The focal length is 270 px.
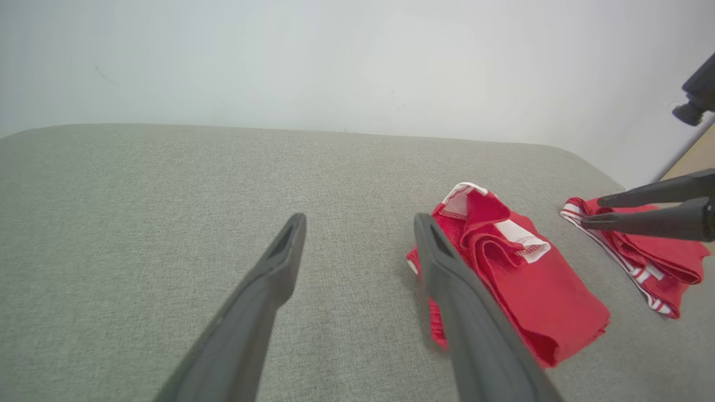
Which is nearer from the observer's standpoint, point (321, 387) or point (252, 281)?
point (252, 281)

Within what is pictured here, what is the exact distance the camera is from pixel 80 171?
0.278 meters

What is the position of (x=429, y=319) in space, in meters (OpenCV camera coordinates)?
(0.059, 0.103, 0.219)

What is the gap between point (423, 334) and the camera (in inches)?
8.25

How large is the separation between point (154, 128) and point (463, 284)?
1.496ft

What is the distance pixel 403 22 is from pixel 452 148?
0.265m

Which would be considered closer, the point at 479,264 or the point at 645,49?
the point at 479,264

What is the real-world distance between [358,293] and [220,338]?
17.2cm

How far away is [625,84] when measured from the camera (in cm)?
73.8

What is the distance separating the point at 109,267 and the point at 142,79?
431mm

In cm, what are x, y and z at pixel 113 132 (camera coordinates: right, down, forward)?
(-32.3, -8.1, 35.2)

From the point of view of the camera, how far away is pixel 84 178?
26.9 centimetres

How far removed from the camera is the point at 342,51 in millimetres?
528

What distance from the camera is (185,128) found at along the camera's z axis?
394mm

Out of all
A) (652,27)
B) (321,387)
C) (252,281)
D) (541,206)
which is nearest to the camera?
(252,281)

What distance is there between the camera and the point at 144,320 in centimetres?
18.0

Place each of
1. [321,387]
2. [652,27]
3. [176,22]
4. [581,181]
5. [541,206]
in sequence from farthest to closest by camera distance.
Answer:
[652,27]
[581,181]
[176,22]
[541,206]
[321,387]

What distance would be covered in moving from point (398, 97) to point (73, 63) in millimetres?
607

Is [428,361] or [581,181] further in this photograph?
[581,181]

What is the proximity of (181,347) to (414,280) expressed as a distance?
0.591 ft

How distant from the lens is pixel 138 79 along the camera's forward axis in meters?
0.478

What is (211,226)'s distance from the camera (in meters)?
0.244

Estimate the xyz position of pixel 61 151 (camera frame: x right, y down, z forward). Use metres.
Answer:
(-0.347, -0.049, 0.304)
